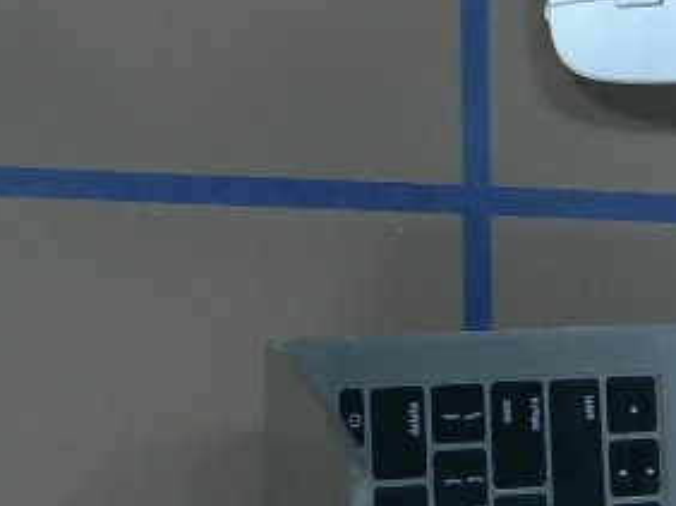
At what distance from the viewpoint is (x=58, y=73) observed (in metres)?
0.367

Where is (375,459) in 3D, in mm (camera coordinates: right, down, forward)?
(10, 56, 307)

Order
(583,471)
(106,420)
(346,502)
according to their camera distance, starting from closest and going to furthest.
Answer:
(346,502) < (583,471) < (106,420)

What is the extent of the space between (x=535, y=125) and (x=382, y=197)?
0.199 ft

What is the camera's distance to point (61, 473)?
0.354m

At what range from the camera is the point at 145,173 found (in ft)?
1.207

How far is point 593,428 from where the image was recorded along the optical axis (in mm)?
323

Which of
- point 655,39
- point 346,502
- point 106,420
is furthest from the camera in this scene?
point 655,39

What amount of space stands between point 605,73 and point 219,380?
0.167 meters

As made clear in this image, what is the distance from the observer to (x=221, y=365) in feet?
1.202

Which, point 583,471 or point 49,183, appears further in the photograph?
point 49,183

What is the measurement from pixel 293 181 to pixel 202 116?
1.49 inches

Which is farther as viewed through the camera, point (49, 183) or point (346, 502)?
point (49, 183)

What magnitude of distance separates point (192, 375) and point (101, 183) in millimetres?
71

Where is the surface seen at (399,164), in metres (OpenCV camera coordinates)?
(0.021, -0.030, 0.384)

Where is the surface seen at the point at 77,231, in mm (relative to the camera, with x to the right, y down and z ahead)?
(-86, -7, 362)

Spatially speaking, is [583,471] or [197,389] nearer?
[583,471]

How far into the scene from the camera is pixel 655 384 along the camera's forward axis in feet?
1.078

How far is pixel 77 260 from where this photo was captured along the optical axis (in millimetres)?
361

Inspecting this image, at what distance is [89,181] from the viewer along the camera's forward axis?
365 millimetres

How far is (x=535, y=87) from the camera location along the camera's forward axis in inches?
15.59

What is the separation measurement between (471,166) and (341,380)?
11.5 cm

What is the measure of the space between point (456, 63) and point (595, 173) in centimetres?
6.2
